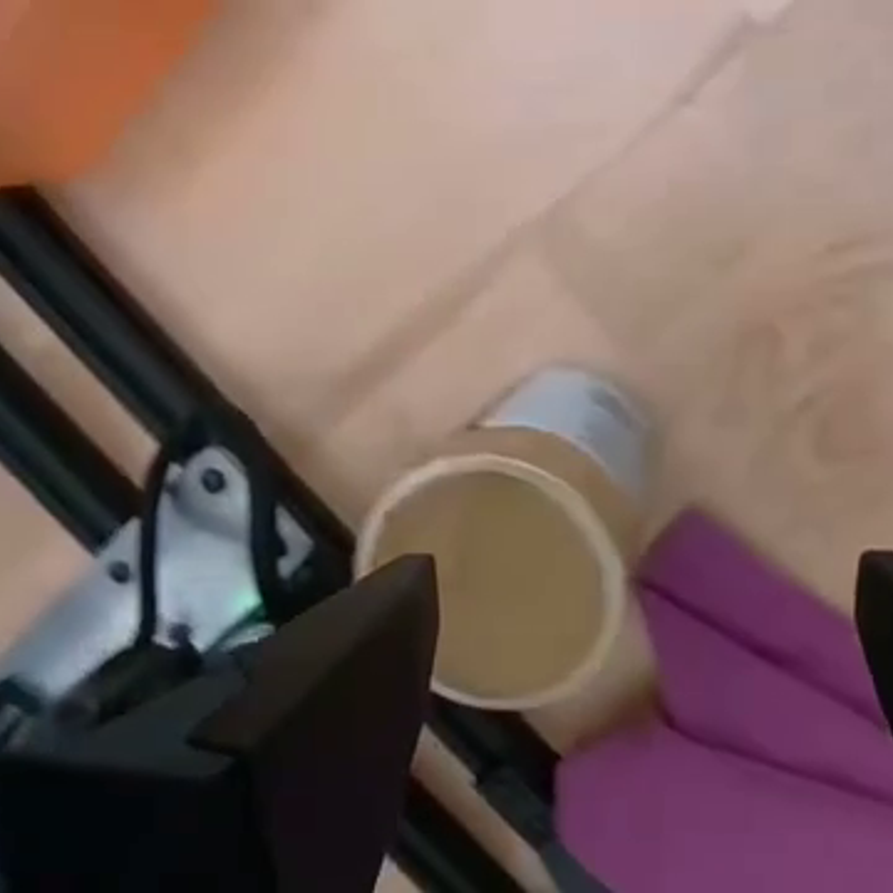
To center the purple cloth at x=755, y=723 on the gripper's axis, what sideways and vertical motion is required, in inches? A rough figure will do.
2 in to the right / 5 in down
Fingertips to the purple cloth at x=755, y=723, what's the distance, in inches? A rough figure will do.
7 in
